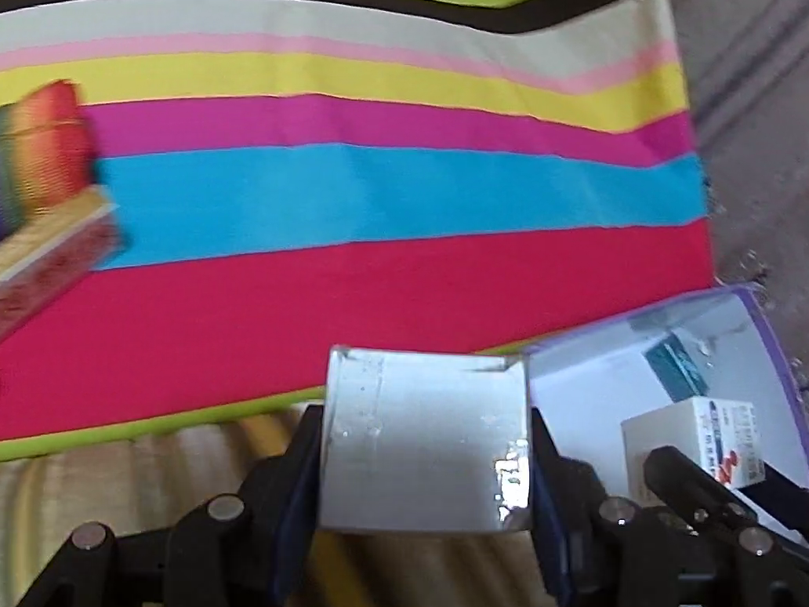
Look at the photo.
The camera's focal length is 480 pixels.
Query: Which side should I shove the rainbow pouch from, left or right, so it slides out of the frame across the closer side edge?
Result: right
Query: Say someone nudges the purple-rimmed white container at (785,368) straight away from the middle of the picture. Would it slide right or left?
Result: right
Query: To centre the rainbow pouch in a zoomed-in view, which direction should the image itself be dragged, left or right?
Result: right
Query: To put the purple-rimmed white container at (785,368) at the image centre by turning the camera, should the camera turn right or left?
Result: right
